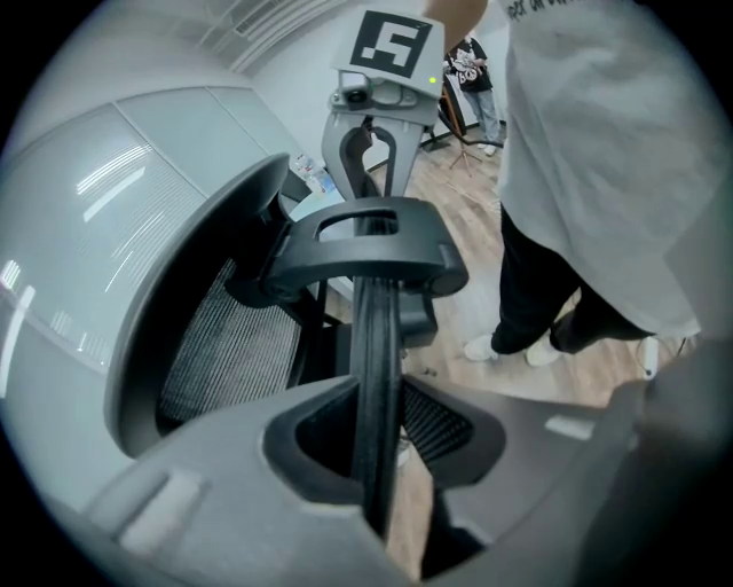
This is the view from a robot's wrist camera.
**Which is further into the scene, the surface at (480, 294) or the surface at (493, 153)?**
The surface at (493, 153)

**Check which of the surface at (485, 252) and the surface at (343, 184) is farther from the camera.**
The surface at (485, 252)

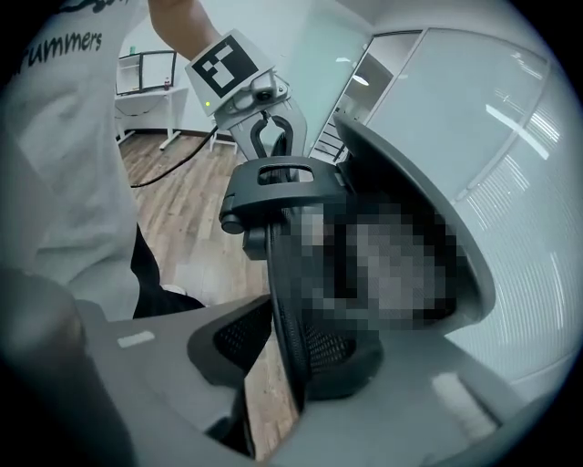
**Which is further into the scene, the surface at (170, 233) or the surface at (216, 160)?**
The surface at (216, 160)

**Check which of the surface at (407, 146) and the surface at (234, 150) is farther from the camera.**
The surface at (234, 150)

